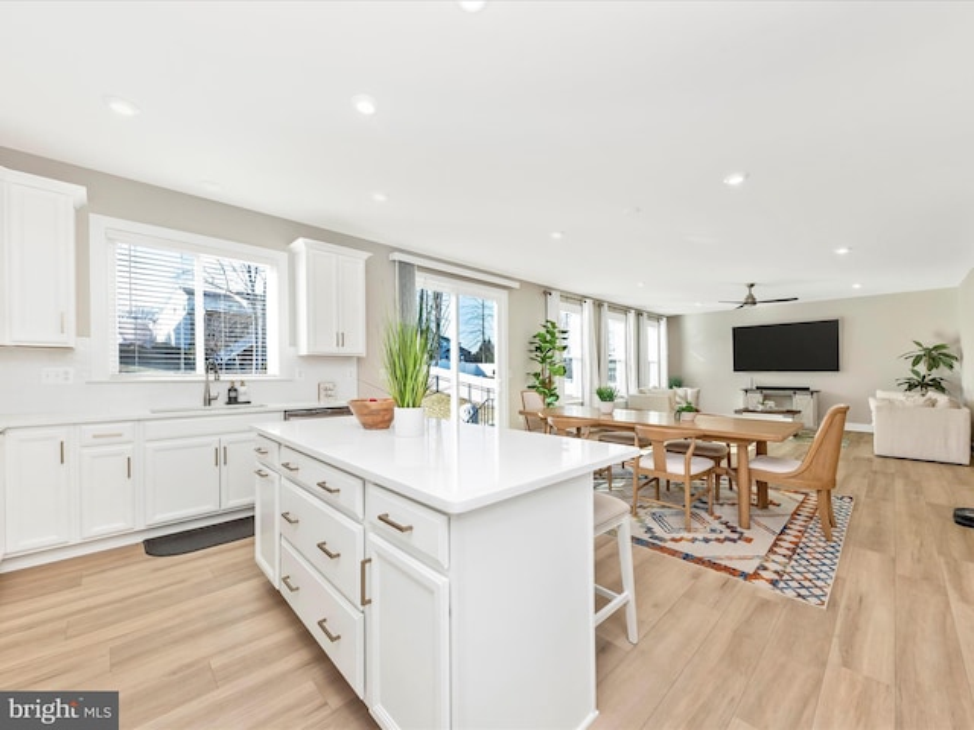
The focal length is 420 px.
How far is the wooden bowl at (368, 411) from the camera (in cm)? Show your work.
Edges: (348, 407), (394, 407)
Actual size ≈ 22.7 cm
Size in the image = 394 - 348 = 46 px
Depth = focal length × actual size / size in the image = 420 × 22.7 / 46 = 207.3 cm
